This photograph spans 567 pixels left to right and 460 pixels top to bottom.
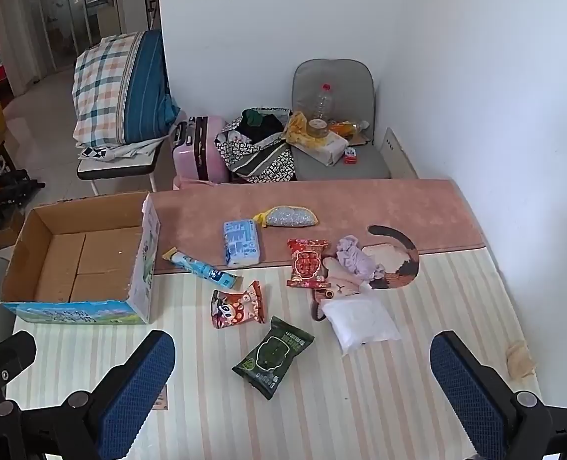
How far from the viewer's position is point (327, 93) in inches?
50.14

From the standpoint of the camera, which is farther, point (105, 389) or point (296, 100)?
point (296, 100)

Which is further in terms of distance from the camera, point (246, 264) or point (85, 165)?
point (85, 165)

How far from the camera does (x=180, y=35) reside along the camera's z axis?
106.4 cm

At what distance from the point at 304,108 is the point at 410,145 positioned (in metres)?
0.515

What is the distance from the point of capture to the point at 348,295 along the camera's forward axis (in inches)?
21.68

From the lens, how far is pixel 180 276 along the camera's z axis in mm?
601

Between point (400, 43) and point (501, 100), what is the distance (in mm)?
650

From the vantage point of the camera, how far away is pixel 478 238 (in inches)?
27.55

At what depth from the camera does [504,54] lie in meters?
0.512

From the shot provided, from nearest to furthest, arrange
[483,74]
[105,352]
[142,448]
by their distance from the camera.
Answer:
[142,448], [105,352], [483,74]

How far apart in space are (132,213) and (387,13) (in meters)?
1.239

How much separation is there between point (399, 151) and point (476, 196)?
507 mm

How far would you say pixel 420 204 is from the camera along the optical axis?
30.06 inches

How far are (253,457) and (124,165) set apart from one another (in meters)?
1.260

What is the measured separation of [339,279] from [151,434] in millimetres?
476

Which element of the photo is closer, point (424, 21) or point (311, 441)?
point (311, 441)

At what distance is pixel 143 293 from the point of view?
1.690 feet

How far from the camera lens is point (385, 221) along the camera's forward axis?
0.717m

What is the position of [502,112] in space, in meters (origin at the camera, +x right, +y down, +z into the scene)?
(0.533, -0.301, 0.573)

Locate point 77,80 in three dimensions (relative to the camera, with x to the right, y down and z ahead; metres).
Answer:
(-1.032, -0.753, 1.132)

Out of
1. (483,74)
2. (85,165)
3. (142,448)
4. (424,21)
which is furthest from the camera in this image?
(85,165)

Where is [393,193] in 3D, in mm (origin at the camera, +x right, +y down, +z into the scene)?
(293, -99, 778)
